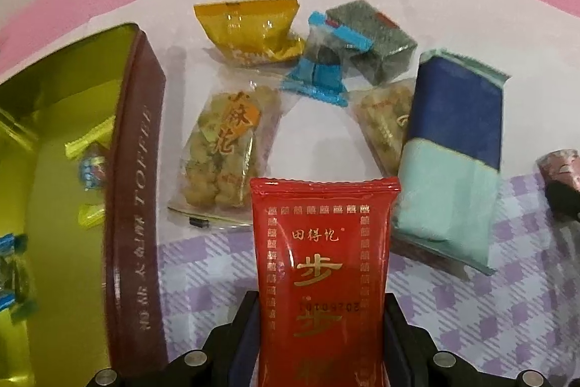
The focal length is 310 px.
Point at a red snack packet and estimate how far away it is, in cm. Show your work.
Pixel: (321, 235)
Edges: (261, 305), (382, 306)
Size in pixels = √((382 - 261)² + (306 - 305)²) = 121 px
Physical size ≈ 4.1 cm
Distance from the camera = focal length · physical size / size in pixels = 310 · 4.1 / 121 = 10.5 cm
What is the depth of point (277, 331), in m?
0.101
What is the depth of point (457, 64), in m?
0.153
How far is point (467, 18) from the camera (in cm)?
20.9
